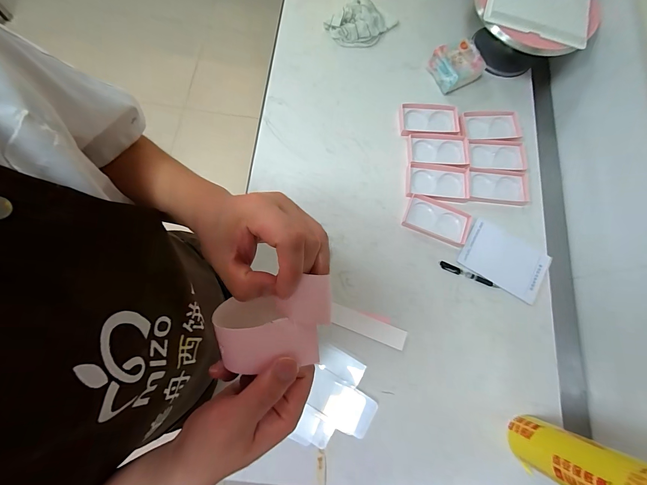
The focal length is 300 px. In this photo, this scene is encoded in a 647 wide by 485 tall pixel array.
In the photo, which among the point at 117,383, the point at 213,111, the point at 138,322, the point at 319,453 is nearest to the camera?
the point at 117,383

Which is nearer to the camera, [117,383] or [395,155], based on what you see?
[117,383]

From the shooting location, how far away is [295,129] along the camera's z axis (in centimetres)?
76.7

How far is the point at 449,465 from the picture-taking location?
0.579 meters

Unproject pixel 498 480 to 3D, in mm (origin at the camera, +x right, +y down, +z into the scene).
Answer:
(336, 457, 574)

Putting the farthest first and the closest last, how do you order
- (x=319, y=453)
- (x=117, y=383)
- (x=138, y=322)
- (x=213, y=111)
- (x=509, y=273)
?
(x=213, y=111)
(x=509, y=273)
(x=319, y=453)
(x=138, y=322)
(x=117, y=383)

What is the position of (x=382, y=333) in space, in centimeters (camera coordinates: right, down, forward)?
(12.4, 19.0, 62.5)

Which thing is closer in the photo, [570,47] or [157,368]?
[157,368]

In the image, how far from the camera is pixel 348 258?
65.9 cm

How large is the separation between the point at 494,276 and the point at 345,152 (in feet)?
1.510

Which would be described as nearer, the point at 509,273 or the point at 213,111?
the point at 509,273

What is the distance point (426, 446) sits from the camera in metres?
0.586

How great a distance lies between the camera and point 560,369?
0.703 metres

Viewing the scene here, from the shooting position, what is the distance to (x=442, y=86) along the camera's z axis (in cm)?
77.8

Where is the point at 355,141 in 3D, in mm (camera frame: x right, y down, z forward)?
(83, -259, 765)

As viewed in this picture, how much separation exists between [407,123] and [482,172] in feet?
0.739

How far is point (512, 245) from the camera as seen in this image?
701 mm

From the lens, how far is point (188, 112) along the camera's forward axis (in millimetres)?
1879

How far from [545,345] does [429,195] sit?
1.343 ft

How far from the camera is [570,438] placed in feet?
1.640

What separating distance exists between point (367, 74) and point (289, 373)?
0.824 metres

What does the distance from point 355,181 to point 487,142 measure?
356 millimetres

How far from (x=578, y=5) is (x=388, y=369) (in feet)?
3.104
